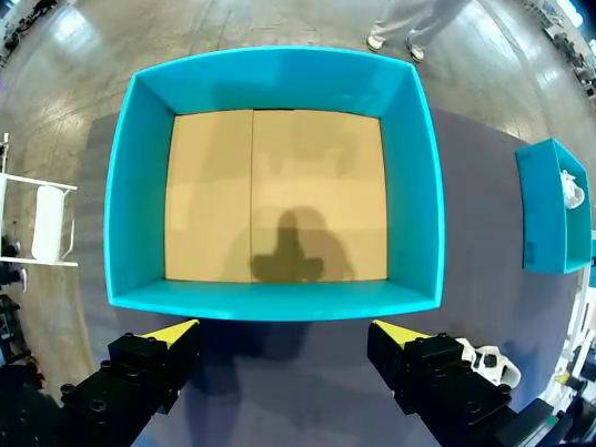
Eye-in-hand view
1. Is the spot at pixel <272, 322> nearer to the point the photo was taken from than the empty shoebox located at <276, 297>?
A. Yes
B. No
B
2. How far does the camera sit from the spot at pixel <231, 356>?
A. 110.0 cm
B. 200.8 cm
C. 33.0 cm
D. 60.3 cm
C
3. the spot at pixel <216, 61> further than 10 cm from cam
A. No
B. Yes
B
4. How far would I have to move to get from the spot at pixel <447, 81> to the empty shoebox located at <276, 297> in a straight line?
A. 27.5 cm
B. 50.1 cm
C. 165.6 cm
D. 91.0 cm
C
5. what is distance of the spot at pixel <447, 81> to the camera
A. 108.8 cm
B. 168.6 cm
A
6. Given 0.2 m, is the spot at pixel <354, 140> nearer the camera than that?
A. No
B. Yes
A
